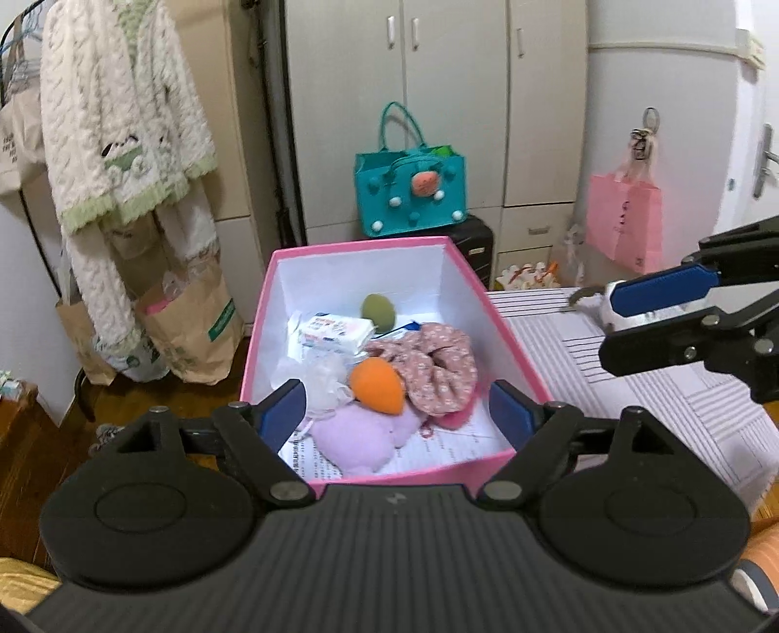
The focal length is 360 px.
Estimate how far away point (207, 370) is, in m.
1.002
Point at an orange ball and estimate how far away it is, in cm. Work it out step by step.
Pixel: (374, 383)
Edge pixels: (352, 371), (404, 397)
Size in pixels = √((404 − 352)² + (397 − 371)²) = 58 px
Physical size ≈ 4.8 cm
Distance from the camera = focal length × physical size ÷ size in pixels = 360 × 4.8 ÷ 58 = 29.8 cm
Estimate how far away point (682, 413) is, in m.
0.304
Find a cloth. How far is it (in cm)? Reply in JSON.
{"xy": [434, 361], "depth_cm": 32.9}
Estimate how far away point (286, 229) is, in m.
1.340
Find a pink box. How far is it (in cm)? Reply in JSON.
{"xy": [428, 282], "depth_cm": 44.5}
